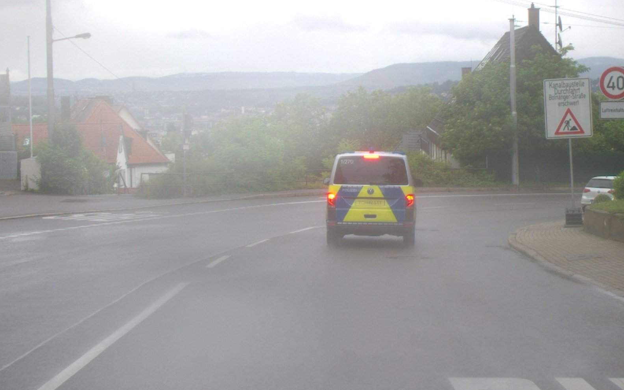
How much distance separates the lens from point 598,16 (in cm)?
2384

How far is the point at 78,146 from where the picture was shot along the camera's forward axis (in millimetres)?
54704

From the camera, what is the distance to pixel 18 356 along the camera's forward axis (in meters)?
10.8

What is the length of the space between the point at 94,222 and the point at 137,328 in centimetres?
2219

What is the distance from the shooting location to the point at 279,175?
55476mm

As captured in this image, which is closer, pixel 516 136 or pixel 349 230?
pixel 349 230

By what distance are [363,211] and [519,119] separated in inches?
1647

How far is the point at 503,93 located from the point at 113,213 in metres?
34.7

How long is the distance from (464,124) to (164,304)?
182 ft

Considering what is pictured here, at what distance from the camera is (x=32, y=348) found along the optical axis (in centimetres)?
1142

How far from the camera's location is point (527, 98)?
2707 inches

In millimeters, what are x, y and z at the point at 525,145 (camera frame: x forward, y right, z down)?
(68694, 10914, -2514)

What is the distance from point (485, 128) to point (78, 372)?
59517 millimetres

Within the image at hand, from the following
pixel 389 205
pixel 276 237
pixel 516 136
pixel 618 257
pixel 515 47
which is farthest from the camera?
pixel 515 47

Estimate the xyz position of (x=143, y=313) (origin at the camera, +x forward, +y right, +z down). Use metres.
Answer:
(13.81, -1.72, 1.21)

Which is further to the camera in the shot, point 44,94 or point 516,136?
point 516,136

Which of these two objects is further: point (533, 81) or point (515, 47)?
point (515, 47)

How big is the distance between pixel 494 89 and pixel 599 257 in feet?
163

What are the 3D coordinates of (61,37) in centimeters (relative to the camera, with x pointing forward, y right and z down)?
(5479, -1016, -637)

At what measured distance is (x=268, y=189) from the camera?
52.4m

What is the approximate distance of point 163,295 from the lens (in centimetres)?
1587

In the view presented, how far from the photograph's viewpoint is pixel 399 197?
88.4 ft

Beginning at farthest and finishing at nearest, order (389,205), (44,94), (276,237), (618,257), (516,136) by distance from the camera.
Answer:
(516,136) > (44,94) > (276,237) > (389,205) > (618,257)
